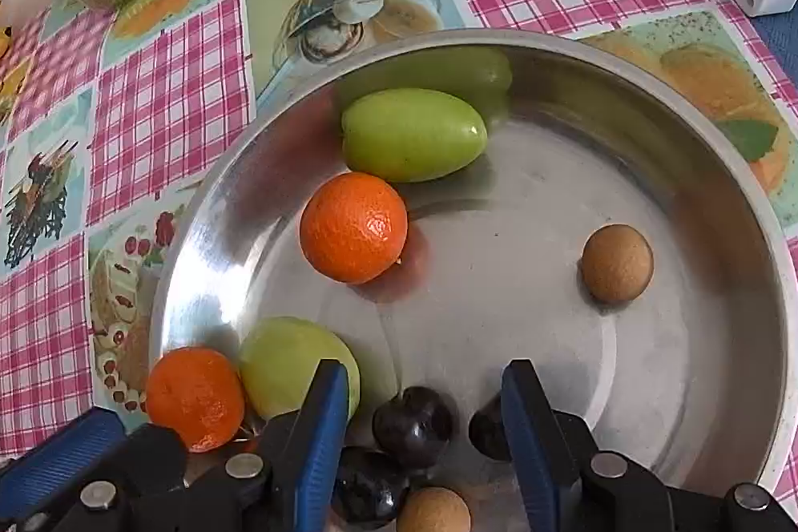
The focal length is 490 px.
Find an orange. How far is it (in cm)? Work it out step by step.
Location: (353, 223)
Endpoints: (336, 280), (370, 176)
Size in pixels = sqrt((370 - 336)**2 + (280 - 176)**2) = 109 px
Real size ~ 3.9 cm
Depth = focal length * real size / size in pixels = 490 * 3.9 / 109 = 17.5 cm
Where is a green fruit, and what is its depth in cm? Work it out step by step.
Location: (398, 132)
Endpoints: (344, 135), (486, 135)
Size in pixels = 486 - 344 = 142 px
Real size ~ 5.3 cm
Depth = focal length * real size / size in pixels = 490 * 5.3 / 142 = 18.3 cm
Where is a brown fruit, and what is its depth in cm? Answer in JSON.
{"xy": [616, 263], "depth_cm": 15.5}
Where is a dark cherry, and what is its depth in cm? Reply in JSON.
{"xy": [412, 425], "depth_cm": 15.4}
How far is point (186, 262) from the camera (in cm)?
19.0
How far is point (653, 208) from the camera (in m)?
0.170
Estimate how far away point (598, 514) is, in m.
0.066
